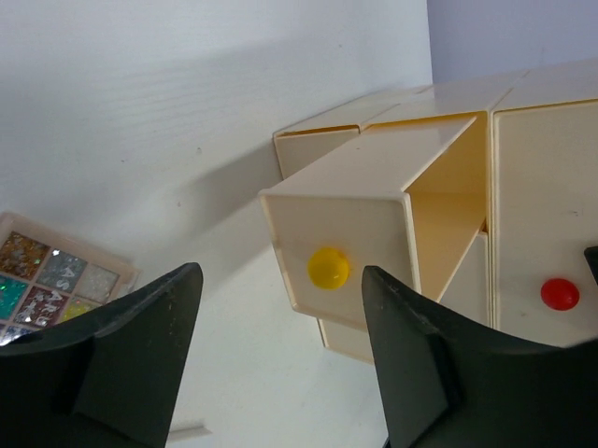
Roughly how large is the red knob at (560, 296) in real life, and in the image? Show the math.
Actual size: about 1.9 cm
Edges: (560, 278), (560, 310)
Apparent size = 310 - 278 = 32 px
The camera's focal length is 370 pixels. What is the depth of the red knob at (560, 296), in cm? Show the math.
Distance from the camera = focal length * actual size / apparent size = 370 * 1.9 / 32 = 22.0 cm
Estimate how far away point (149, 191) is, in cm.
21.5
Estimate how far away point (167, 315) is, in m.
0.113
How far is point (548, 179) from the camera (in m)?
0.203
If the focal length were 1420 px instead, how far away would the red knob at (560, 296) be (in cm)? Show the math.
Distance from the camera = focal length * actual size / apparent size = 1420 * 1.9 / 32 = 84.3 cm
